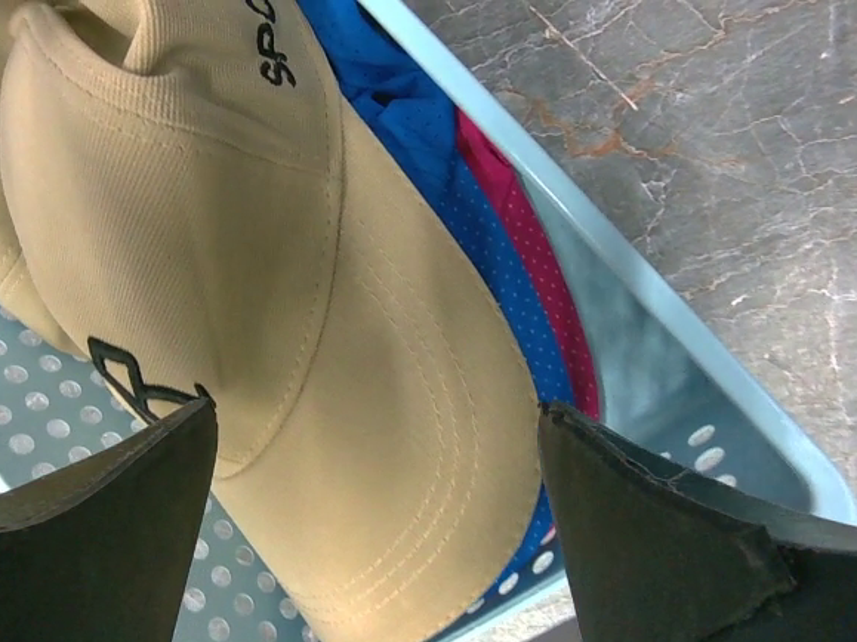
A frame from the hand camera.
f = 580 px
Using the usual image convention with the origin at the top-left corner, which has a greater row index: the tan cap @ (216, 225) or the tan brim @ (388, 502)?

the tan brim

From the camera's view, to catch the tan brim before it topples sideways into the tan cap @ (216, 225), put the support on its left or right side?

left

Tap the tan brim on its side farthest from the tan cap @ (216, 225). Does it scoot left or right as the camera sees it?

left

